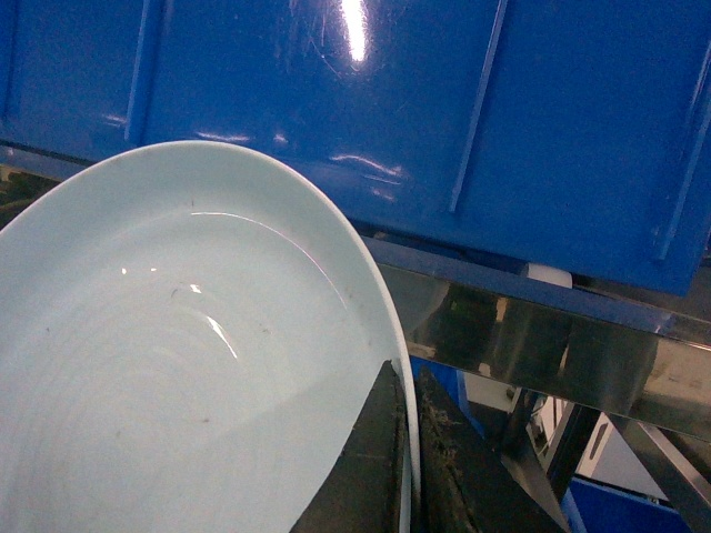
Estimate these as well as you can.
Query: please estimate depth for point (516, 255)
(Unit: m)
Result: Relative to the camera, point (516, 255) sits at a depth of 0.20 m.
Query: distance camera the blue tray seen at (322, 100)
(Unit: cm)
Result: The range from the camera to the blue tray seen at (322, 100) is 21 cm.
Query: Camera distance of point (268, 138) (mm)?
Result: The camera sees point (268, 138) at a depth of 208 mm.
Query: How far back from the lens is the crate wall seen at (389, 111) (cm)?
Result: The crate wall seen at (389, 111) sits 20 cm from the camera.
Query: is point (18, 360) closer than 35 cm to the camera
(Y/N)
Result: Y
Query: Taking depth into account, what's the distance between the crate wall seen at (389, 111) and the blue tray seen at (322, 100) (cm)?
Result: From the crate wall seen at (389, 111) to the blue tray seen at (322, 100) it is 3 cm.
